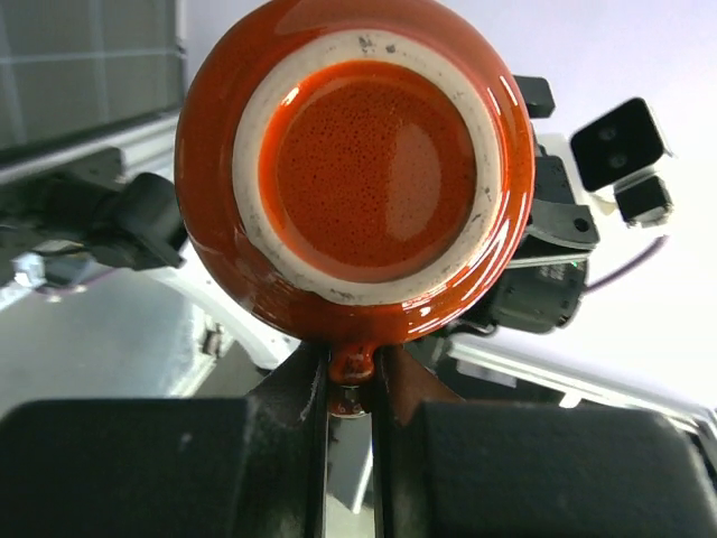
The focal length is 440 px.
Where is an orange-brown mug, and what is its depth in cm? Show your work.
Pixel: (354, 174)
Edges: (225, 35), (482, 293)
Apparent span = sqrt((482 - 225)^2 + (293 - 35)^2) = 364 px
Physical span: about 8.1 cm
Distance from the camera = focal length * physical span / apparent span = 440 * 8.1 / 364 = 9.8 cm
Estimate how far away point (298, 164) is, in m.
0.097
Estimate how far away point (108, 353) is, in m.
0.607
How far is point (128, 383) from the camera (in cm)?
68.2
